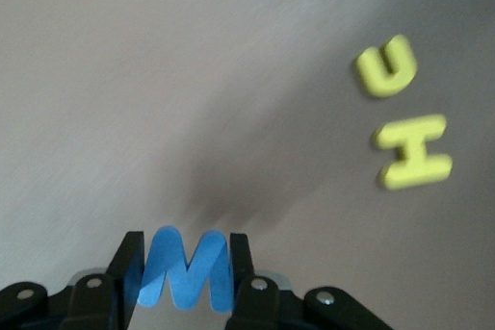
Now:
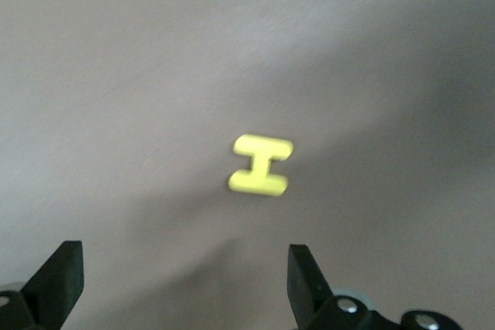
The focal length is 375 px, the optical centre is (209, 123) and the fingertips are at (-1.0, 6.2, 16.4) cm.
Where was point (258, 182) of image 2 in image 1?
[417, 171]
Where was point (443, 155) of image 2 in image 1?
out of view
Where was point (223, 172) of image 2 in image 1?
[374, 172]
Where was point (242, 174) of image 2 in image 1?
[397, 168]
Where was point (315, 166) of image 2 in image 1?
[476, 130]
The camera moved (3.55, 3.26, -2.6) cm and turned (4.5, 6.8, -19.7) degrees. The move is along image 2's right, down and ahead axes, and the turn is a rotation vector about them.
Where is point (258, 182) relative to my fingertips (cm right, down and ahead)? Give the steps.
Match in image 1: (417, 171)
Lens distortion: small
With the camera's turn undone = (417, 171) rotated by (-4.5, -6.8, 19.7) degrees = (335, 256)
Parallax in x = 335 - 258 = 77 px
Pixels from centre = 335 - 209 = 126 px
Depth = (focal length * move right - pixels from centre * move ahead) / parallax = (375 * 3.55 - 126 * (-2.6)) / 77 = (1331.25 - (-327.6)) / 77 = 1658.85 / 77 = 21.5 cm
Right of the camera = (x - centre x) * depth / focal length = (258 - 209) * 21.5 / 375 = 2.8 cm
Down from the camera = (y - centre y) * depth / focal length = (182 - 123) * 21.5 / 375 = 3.4 cm
Offset = (right, down, depth) - fingertips = (2.8, 3.4, 21.5) - (-1.0, 6.2, 16.4) = (3.8, -2.8, 5.1) cm
Between the fingers? no
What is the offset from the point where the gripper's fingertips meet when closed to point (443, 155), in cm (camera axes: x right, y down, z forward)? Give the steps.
Match in image 1: out of view, so can't triangulate
Depth by eye: about 22.3 cm
Right of the camera: about 14.1 cm
Down from the camera: about 1.9 cm
Offset = (right, down, depth) - fingertips = (14.1, 1.9, 22.3) - (-1.0, 6.2, 16.4) = (15.1, -4.3, 5.9) cm
Between the fingers? no
